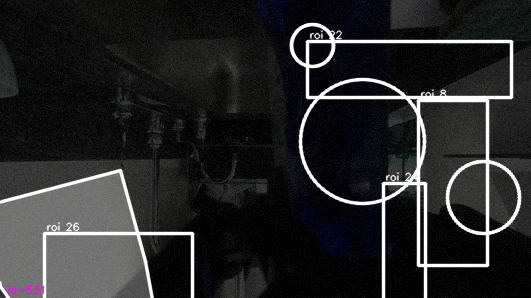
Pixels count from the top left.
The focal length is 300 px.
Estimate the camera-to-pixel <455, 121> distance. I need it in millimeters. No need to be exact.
4188 millimetres

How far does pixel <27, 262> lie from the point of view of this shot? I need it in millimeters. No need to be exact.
381 millimetres

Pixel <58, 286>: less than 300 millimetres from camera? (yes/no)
no

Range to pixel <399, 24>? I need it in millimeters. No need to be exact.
223 millimetres

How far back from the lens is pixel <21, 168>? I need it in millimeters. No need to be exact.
363 millimetres

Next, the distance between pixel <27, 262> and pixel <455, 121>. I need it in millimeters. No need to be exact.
4821 millimetres

